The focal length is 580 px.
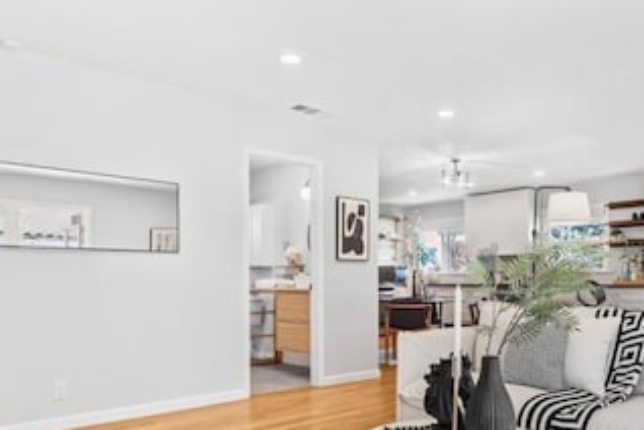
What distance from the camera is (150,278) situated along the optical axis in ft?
14.3

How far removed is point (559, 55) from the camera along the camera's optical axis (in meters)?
3.69

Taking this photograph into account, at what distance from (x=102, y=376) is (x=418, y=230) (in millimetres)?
7659

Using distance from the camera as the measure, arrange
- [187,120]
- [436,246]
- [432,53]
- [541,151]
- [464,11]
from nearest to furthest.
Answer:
[464,11] → [432,53] → [187,120] → [541,151] → [436,246]

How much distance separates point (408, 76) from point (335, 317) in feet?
7.87

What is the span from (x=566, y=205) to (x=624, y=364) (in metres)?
3.01

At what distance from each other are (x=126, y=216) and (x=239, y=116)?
1264 mm

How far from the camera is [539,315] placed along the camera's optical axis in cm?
197

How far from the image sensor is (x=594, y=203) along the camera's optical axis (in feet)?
26.9

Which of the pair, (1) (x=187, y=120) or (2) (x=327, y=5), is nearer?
(2) (x=327, y=5)

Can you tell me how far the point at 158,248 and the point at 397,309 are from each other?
3182 mm

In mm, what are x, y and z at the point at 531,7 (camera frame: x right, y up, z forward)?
(1109, 1069, 3058)

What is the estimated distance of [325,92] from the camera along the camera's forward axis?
179 inches

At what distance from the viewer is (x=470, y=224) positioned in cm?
940

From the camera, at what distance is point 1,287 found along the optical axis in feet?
12.5

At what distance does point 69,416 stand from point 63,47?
2351 mm

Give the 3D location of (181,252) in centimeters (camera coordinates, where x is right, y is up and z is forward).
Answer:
(-103, -31, 453)

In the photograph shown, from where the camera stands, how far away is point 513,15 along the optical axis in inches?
124

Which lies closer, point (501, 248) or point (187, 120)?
point (187, 120)

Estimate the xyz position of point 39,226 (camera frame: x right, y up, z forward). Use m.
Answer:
(-1.78, -0.10, 3.96)

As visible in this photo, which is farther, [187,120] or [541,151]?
[541,151]

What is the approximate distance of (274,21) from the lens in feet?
11.1

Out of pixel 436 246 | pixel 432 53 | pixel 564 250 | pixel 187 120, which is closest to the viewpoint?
pixel 564 250
